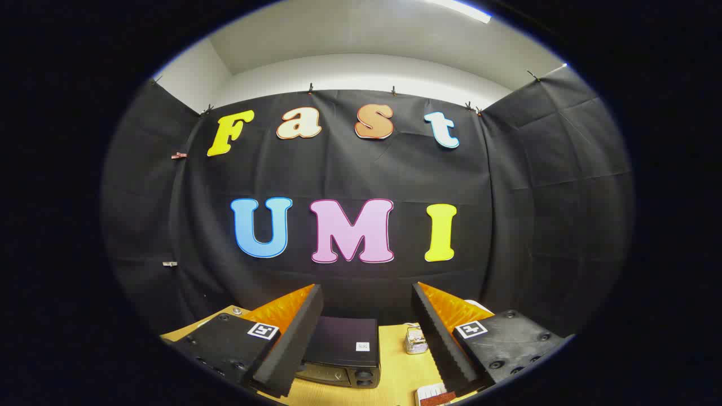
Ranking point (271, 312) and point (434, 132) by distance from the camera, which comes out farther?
Point (434, 132)
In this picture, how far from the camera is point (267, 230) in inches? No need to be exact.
29 inches
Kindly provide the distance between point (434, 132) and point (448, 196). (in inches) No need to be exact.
16 inches
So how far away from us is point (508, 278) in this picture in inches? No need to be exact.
27 inches
